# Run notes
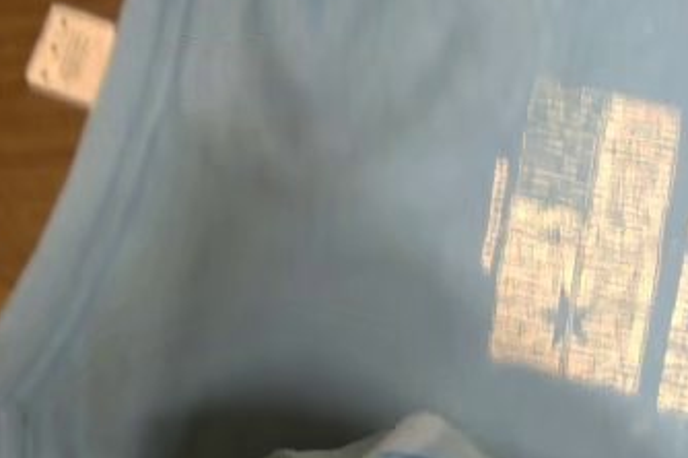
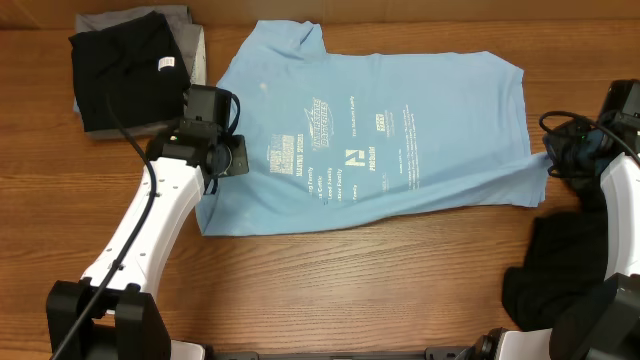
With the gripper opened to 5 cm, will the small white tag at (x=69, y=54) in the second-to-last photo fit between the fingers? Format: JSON {"result": true}
